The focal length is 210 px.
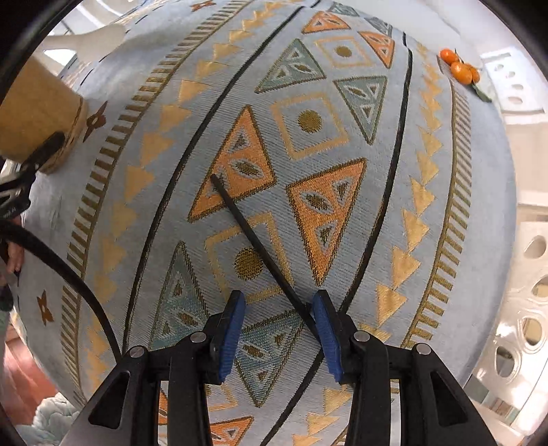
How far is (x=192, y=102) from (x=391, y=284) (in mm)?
181

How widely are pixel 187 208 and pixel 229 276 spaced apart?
49 mm

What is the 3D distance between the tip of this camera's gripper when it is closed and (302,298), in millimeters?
17

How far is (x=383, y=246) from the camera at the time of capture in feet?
0.392

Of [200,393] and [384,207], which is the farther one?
[384,207]

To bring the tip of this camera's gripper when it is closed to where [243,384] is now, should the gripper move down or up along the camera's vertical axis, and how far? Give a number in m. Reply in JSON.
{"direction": "down", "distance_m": 0.062}

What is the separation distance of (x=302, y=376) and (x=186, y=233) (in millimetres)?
120

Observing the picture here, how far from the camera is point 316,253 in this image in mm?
121

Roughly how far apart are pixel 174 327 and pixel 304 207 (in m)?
0.113

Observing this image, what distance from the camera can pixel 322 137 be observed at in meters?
0.120

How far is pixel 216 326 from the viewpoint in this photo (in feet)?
0.288

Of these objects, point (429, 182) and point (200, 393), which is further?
point (429, 182)

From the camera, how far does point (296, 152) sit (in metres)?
0.120

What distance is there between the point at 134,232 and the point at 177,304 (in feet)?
0.185

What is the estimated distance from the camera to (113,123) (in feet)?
0.373

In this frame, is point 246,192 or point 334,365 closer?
point 334,365

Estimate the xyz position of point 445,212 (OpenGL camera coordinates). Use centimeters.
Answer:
(12.7, 2.2, -12.0)

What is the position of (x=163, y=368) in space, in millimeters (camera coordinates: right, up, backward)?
(-45, -50, -65)

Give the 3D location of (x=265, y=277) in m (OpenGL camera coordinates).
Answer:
(-0.006, -0.020, -0.121)

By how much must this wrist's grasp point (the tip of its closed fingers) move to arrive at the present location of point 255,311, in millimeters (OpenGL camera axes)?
(-13, -5, 8)

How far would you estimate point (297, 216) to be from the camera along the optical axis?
12.1 centimetres

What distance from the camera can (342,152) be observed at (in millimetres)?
120

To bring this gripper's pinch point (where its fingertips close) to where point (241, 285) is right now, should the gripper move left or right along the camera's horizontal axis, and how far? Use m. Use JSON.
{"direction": "left", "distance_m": 0.021}

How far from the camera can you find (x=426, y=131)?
0.122 m

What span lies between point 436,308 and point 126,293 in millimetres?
224
